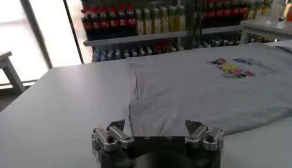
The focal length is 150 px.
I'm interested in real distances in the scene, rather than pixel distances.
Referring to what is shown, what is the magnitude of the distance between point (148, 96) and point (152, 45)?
120.0cm

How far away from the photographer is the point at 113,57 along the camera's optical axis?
1.331 metres

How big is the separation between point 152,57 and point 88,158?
434 mm

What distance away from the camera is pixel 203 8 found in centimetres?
115.3

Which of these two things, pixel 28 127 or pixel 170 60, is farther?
pixel 170 60

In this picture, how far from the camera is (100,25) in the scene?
1209 millimetres

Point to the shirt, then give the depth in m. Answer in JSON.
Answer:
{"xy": [205, 86], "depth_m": 0.371}

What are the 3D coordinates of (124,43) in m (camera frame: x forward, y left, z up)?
(1.499, 0.221, 0.417)

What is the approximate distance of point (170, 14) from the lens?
126.3cm

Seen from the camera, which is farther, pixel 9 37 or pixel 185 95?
pixel 9 37

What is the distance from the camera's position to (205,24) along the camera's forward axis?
1.332m

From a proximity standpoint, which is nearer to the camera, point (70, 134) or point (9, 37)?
point (70, 134)

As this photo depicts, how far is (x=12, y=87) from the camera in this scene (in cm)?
204.0

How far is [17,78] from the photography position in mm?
948

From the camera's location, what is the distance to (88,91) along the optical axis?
0.391 metres

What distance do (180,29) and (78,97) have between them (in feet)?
3.826

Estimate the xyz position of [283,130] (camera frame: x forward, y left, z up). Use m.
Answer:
(0.241, -0.221, -0.072)

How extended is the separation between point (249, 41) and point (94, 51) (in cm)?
151.3
